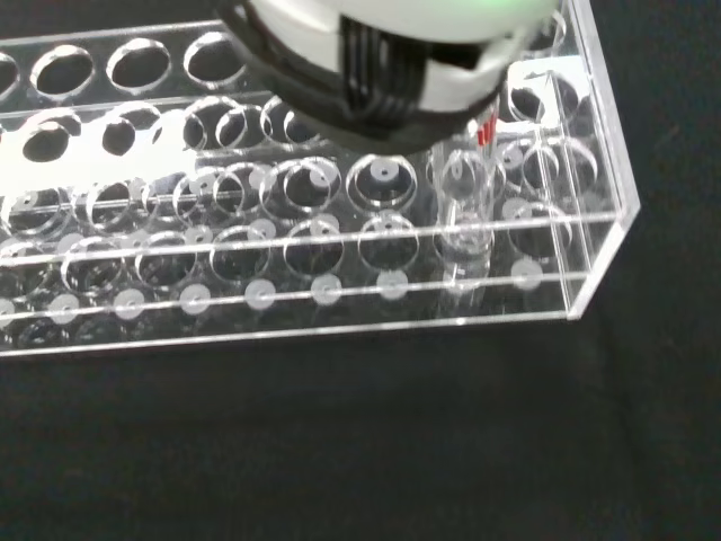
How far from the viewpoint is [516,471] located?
223 mm

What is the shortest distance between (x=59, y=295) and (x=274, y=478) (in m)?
0.100

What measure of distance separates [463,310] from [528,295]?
2.4 cm

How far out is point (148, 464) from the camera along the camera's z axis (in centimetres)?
23.2

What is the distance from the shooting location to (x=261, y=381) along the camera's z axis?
0.242 meters

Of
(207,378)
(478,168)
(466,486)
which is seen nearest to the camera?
(478,168)

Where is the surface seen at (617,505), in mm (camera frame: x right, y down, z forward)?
(79, 73, 216)

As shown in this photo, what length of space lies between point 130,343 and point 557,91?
0.171 metres

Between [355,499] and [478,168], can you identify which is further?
[355,499]

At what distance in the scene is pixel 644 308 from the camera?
0.244 metres

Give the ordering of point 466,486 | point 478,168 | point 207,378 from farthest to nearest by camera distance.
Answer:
point 207,378 → point 466,486 → point 478,168

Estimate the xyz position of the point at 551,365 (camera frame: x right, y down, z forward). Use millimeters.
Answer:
(65, 32, 237)

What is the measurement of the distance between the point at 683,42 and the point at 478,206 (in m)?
0.165

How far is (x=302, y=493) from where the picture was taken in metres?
0.224

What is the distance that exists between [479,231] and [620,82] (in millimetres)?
131

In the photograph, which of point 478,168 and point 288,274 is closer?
point 478,168

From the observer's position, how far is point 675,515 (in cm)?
21.4

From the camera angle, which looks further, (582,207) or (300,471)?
(300,471)

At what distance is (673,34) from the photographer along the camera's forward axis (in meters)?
0.299

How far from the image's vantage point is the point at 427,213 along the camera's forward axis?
0.712 feet

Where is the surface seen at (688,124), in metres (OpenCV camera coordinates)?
(0.130, -0.059, 0.278)

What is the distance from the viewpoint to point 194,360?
24.8 cm

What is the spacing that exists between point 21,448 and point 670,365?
0.223 metres
